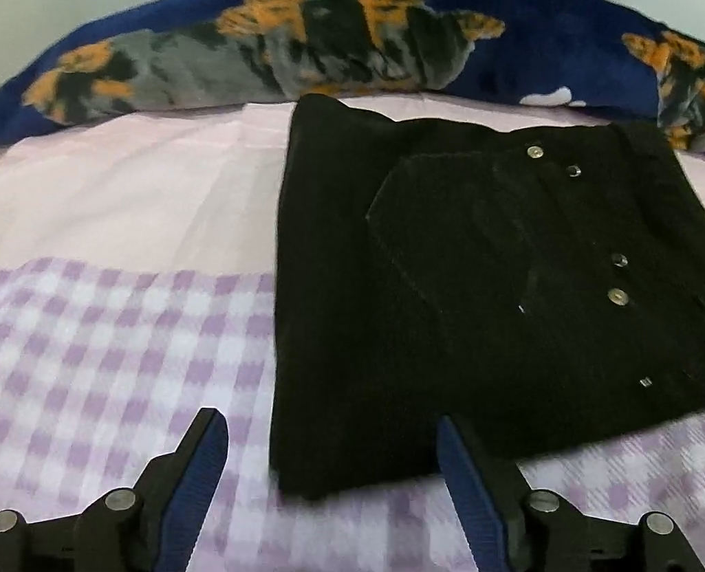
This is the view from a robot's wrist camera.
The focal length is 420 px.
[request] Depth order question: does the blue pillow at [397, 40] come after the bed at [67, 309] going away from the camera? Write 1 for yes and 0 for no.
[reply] 1
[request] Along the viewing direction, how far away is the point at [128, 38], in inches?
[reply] About 11.7 inches.
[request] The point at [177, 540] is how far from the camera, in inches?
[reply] I'd estimate 2.7 inches.
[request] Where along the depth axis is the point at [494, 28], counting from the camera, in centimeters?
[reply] It's 30.0 centimeters away.
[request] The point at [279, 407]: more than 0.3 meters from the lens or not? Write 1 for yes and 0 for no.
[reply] 0
